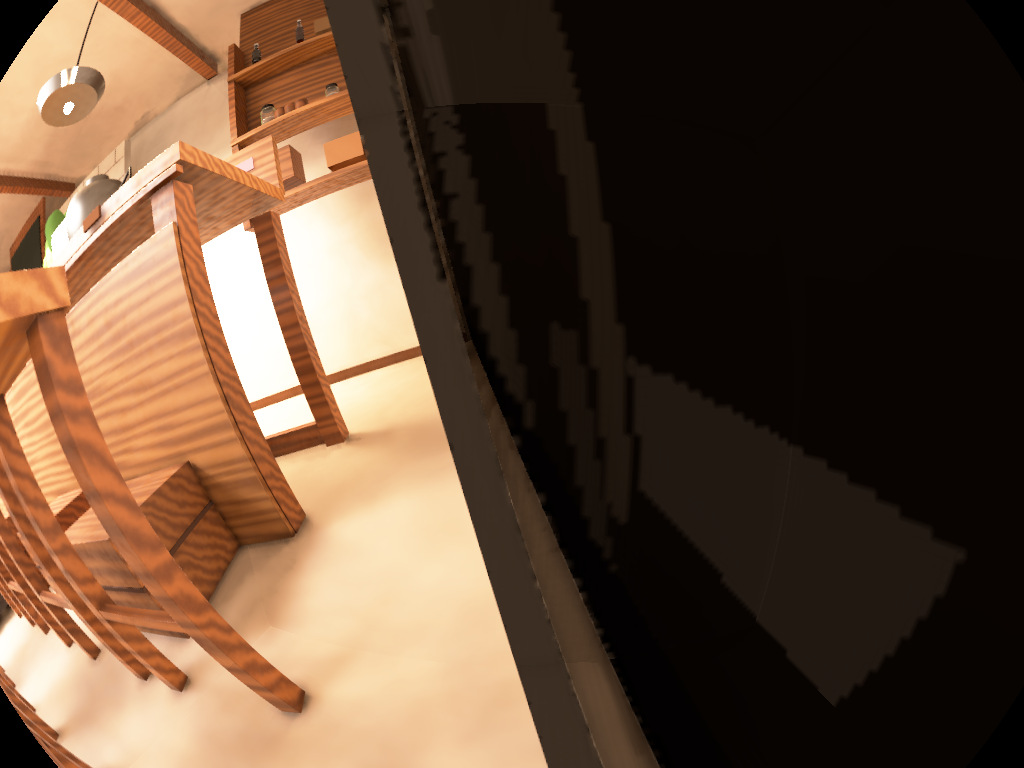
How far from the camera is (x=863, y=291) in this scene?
0.034m

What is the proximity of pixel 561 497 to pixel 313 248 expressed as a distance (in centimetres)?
270.3

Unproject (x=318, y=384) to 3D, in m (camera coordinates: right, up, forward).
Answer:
(-0.772, -0.002, 1.288)

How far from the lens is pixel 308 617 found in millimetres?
525

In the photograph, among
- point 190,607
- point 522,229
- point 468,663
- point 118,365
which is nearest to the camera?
point 522,229

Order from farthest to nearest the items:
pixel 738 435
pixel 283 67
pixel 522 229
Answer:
pixel 283 67
pixel 522 229
pixel 738 435

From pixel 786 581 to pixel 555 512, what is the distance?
484 millimetres

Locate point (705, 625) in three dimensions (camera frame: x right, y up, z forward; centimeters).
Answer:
(7.8, -9.8, 10.7)

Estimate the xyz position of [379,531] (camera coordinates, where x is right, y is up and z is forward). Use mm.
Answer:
(-319, -355, 773)

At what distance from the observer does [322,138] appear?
2035 millimetres

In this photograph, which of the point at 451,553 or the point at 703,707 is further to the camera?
the point at 451,553

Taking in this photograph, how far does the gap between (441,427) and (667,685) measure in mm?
1183

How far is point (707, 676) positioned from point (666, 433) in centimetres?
12.1

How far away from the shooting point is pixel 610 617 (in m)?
0.302

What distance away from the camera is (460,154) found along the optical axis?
399 mm

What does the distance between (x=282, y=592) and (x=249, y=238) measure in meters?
2.735

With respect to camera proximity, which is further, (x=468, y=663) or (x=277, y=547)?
(x=277, y=547)

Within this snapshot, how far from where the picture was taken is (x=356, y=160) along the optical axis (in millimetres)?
1609

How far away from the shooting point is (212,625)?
26.8 cm

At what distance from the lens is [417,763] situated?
0.850 ft

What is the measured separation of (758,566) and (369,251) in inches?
109.08

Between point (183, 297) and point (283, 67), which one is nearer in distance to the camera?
point (183, 297)

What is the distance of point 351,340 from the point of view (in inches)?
100.35
